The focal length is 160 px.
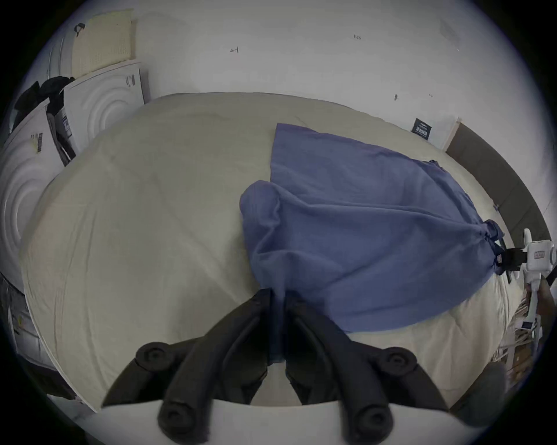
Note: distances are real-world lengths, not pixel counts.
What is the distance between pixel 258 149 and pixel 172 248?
18.7 cm

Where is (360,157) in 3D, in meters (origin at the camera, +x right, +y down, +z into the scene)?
(0.151, -0.121, 0.265)

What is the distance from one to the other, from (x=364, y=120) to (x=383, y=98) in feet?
1.52

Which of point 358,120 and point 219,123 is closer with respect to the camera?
point 219,123

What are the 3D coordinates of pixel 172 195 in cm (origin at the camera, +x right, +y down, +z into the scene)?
(-12.3, -3.1, 16.3)

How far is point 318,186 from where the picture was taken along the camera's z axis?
0.703 feet

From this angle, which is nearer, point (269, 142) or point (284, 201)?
point (284, 201)

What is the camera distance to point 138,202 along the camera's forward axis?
0.498 feet

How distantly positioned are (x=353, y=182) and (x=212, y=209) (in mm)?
200

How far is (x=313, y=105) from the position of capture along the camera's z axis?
22.39 inches

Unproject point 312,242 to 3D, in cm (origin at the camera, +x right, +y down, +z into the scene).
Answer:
(3.5, 2.1, 17.1)

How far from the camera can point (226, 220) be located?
0.498 feet

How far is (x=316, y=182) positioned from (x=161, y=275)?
0.692ft

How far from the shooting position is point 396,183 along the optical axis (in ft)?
0.79

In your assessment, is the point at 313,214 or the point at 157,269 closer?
the point at 157,269

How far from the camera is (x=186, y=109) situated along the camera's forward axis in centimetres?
40.3

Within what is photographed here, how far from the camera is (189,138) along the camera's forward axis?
0.827ft

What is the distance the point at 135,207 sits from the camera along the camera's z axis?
147 millimetres

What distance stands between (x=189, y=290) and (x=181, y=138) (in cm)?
27.9

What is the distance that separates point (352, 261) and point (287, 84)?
0.98 meters

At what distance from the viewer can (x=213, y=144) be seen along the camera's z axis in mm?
237

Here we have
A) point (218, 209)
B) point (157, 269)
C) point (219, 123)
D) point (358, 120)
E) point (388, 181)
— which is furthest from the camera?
point (358, 120)

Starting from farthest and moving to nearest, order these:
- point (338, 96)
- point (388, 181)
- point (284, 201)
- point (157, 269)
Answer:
1. point (338, 96)
2. point (388, 181)
3. point (284, 201)
4. point (157, 269)
